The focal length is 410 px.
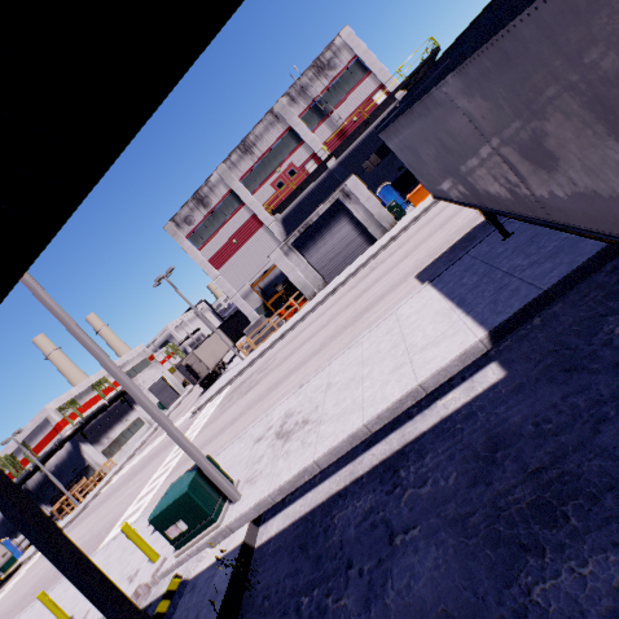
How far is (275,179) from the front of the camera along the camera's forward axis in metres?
39.0

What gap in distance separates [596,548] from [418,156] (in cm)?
840

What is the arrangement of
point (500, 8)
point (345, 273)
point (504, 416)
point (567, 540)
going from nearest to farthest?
point (500, 8) → point (567, 540) → point (504, 416) → point (345, 273)

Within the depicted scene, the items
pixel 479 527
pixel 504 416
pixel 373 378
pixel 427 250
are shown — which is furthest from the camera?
pixel 427 250

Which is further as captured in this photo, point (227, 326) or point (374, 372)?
point (227, 326)

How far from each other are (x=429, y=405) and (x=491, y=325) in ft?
5.79

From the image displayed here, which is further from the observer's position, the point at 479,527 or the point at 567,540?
the point at 479,527

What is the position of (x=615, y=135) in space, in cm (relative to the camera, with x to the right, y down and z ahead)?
(234, -135, 332)

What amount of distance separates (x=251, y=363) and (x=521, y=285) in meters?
24.5

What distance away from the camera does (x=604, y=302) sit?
6407 mm

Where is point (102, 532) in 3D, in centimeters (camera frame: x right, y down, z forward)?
(-1033, 1109, 2032)

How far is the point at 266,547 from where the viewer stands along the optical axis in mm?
7920

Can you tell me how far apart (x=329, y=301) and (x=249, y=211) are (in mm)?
17608

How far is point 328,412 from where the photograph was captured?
31.4 feet

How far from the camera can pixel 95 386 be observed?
55.4 meters

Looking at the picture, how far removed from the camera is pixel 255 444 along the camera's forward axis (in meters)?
11.8

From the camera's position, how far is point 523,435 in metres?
5.56

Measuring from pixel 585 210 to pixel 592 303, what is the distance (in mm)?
2350

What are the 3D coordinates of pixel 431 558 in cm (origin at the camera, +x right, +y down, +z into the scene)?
(143, 295, 513)

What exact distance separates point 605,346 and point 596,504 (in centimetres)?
230

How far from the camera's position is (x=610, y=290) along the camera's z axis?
256 inches

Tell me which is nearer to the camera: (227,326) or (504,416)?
(504,416)

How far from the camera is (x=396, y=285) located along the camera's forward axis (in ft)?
52.7
